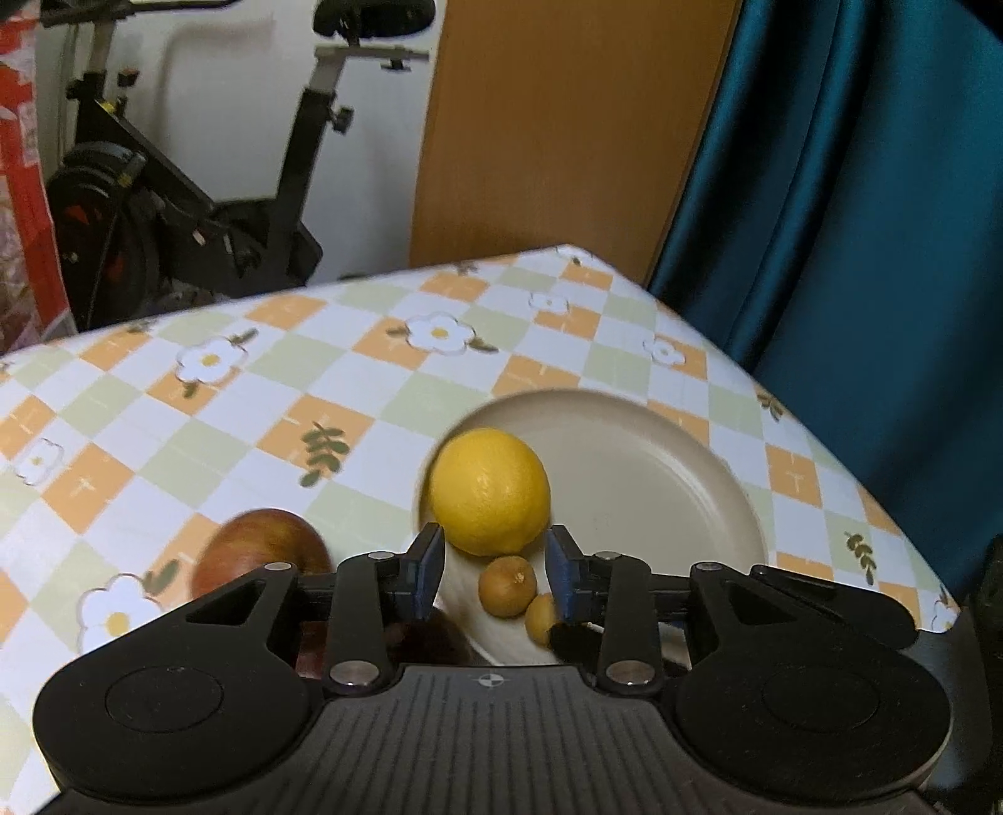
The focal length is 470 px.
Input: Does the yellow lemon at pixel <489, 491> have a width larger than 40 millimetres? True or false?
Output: True.
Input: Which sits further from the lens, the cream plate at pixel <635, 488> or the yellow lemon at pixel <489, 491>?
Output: The cream plate.
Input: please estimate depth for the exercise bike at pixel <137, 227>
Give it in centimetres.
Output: Roughly 73.1 centimetres.
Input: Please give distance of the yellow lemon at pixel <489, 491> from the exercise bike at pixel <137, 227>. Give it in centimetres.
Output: Roughly 103.6 centimetres.
